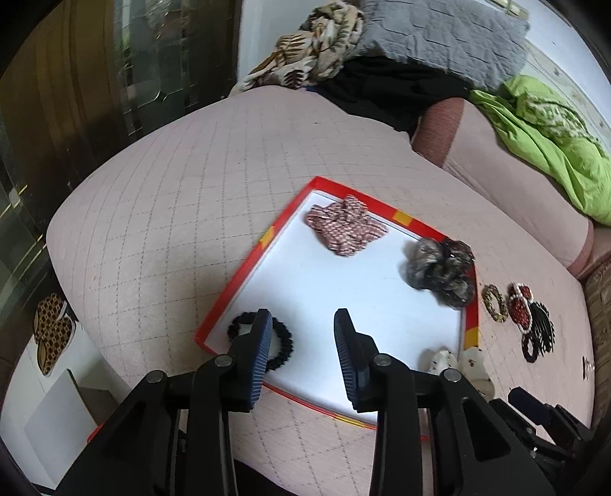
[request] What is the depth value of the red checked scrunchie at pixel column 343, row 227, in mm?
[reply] 259 mm
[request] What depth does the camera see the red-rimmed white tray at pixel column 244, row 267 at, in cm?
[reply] 21.2 cm
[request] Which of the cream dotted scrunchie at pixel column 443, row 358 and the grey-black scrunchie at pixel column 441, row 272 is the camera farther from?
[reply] the grey-black scrunchie
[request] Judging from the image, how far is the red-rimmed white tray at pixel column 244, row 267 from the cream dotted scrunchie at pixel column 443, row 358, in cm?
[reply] 21.1 cm
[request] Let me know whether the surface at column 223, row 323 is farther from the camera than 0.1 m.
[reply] yes
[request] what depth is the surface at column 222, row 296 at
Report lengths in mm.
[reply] 192 mm
